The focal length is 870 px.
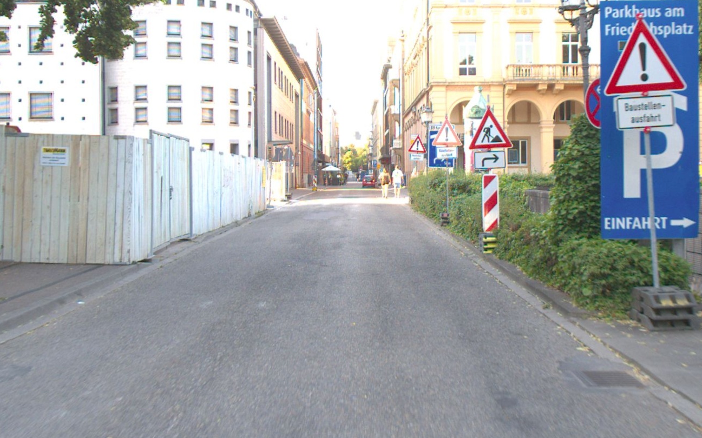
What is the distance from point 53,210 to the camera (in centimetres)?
1433

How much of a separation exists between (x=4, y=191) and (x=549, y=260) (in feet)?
28.5

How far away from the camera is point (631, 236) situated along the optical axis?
396 inches

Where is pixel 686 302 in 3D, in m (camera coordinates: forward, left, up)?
(8.46, -3.25, -0.77)

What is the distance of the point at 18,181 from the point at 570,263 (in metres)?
8.96

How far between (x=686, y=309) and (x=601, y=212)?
8.26 ft

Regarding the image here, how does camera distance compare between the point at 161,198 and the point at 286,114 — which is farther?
the point at 286,114

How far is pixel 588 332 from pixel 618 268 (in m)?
1.17

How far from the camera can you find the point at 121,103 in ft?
168

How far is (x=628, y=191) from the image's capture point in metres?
9.74

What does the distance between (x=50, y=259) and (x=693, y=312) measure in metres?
10.1

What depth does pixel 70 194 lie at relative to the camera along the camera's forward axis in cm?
1428

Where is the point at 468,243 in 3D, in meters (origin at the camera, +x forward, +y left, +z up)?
(18.53, -2.49, -0.49)

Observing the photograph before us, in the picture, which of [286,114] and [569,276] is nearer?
[569,276]

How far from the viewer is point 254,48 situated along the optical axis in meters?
55.8

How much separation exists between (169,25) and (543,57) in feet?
82.3

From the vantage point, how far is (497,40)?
58865 millimetres

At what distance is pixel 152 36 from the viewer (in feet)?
165

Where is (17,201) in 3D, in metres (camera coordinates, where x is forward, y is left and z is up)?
(14.29, 5.42, 0.28)

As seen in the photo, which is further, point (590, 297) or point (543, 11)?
point (543, 11)

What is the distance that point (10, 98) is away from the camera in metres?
50.5

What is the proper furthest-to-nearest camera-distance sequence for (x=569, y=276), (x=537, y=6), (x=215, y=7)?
1. (x=537, y=6)
2. (x=215, y=7)
3. (x=569, y=276)

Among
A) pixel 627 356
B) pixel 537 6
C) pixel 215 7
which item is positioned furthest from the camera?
pixel 537 6
